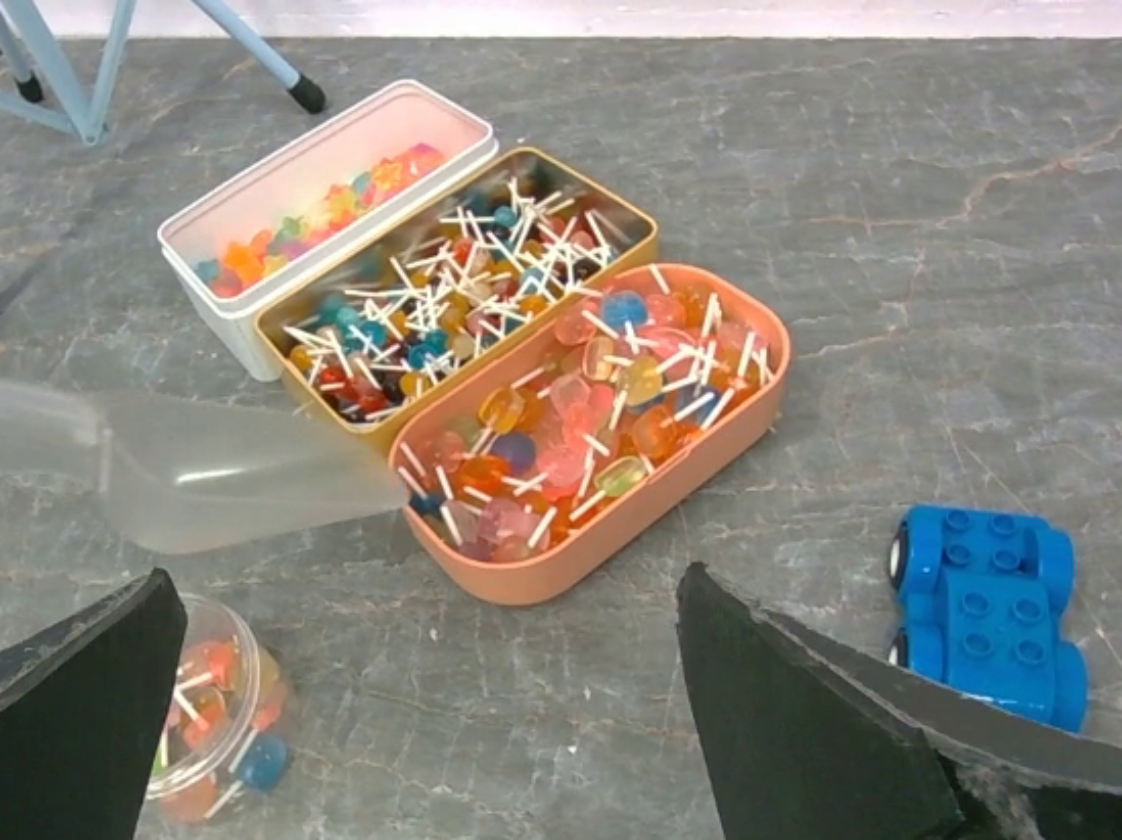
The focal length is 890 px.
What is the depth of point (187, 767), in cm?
32.2
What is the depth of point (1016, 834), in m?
0.063
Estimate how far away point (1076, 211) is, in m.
0.454
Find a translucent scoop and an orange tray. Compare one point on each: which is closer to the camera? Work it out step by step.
Translucent scoop: at (213, 475), depth ≈ 28.8 cm
Orange tray: at (513, 583), depth ≈ 36.4 cm
Compare the depths: 28.8 < 36.4
Closer to the camera: translucent scoop
